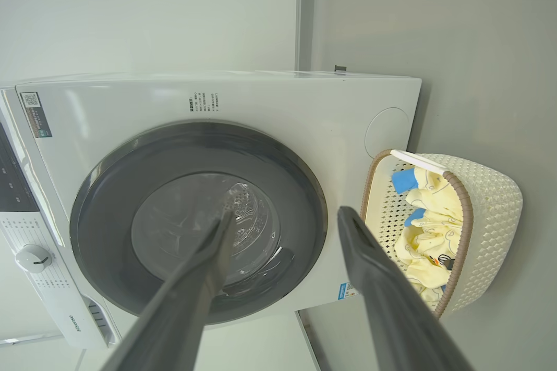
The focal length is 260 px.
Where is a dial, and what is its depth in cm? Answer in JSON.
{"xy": [32, 258], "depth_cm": 42.9}
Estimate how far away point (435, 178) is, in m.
0.440
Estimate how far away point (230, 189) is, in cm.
52.0
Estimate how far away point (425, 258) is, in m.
0.464
